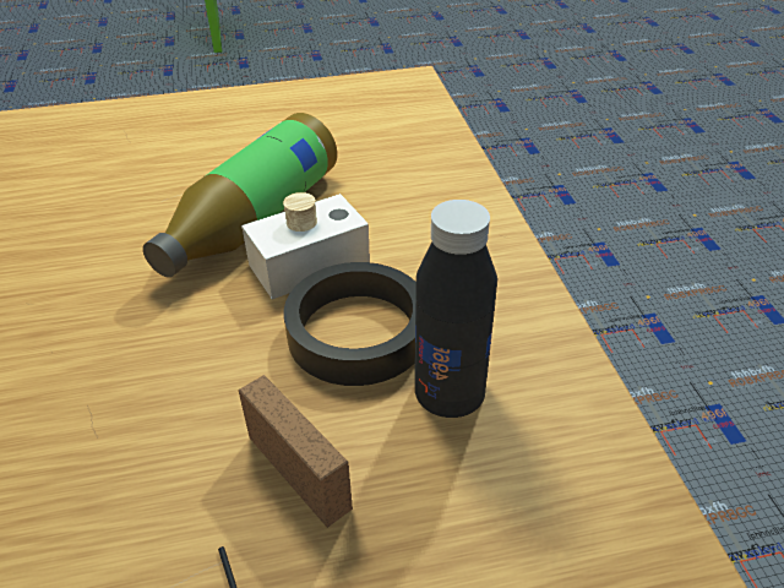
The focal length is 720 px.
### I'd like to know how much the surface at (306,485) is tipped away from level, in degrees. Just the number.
90

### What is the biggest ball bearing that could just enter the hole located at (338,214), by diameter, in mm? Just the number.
15

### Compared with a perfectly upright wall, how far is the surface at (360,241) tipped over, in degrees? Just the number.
0

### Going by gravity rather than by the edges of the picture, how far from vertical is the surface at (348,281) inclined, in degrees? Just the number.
0

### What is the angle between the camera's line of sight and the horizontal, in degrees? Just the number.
42

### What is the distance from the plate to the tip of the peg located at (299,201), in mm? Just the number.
18

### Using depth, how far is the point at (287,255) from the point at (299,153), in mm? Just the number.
116

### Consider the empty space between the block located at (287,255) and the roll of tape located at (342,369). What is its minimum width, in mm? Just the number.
14

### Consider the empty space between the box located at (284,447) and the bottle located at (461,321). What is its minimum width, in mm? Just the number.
77

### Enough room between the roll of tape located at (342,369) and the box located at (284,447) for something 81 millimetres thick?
no

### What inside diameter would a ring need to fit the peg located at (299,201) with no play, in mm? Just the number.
23

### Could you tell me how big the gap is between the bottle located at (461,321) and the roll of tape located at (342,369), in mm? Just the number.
9

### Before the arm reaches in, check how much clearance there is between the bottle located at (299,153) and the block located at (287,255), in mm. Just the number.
6

